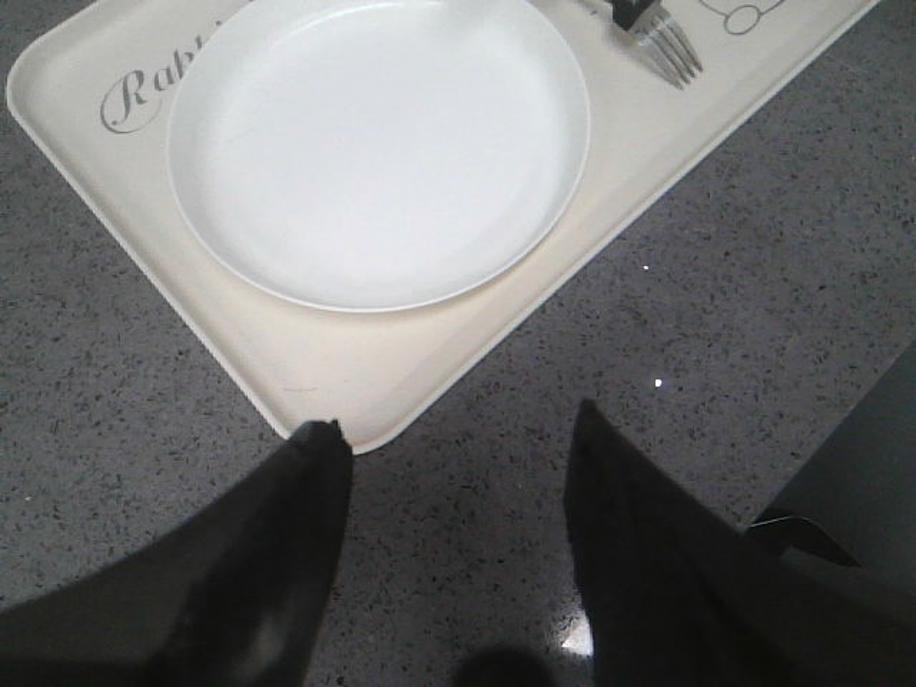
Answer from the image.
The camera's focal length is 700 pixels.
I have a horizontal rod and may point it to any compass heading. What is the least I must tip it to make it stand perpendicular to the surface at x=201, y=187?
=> 39 degrees.
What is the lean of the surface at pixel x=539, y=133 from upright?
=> 70 degrees.
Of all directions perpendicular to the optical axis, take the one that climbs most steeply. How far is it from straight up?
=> 69 degrees.
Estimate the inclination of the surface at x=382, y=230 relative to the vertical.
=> 90 degrees.
